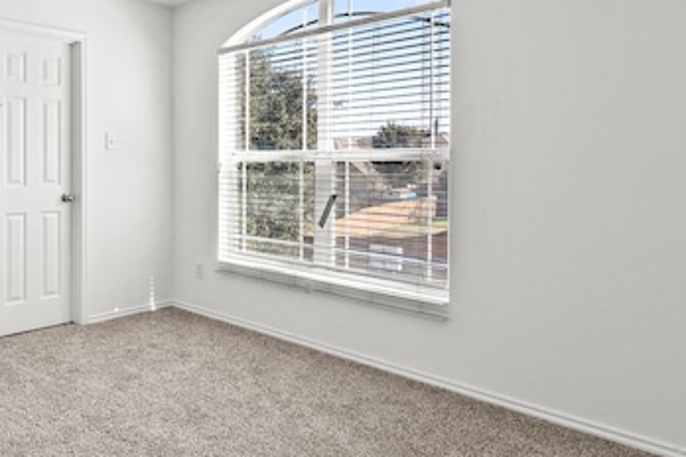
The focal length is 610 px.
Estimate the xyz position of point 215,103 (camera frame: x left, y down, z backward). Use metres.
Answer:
(0.95, -0.93, -4.39)

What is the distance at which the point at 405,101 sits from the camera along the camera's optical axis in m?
3.49

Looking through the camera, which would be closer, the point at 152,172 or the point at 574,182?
the point at 574,182

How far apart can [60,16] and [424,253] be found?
286cm

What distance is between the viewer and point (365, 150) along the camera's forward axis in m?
3.68

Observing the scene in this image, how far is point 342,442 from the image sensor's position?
2699 mm

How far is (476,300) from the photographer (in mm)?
3291

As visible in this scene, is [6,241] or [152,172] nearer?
[6,241]

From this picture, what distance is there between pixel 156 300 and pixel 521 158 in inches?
117

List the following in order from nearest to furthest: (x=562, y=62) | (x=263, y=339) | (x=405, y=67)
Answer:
1. (x=562, y=62)
2. (x=405, y=67)
3. (x=263, y=339)

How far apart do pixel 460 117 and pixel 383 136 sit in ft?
1.64

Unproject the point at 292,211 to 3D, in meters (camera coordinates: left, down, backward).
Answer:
(0.35, -0.12, -4.13)

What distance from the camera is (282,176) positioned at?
415 centimetres

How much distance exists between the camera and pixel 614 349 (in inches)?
115

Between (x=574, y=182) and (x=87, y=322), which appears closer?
(x=574, y=182)

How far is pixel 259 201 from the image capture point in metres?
4.30

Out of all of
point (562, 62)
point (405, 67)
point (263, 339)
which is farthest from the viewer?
point (263, 339)

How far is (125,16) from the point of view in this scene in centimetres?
426

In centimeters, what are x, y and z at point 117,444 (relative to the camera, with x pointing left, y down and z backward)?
(95, 90, -251)

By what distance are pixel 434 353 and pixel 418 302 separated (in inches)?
10.8

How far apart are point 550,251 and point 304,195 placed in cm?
159

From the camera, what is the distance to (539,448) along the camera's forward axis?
110 inches

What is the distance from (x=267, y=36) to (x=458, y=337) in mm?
2314
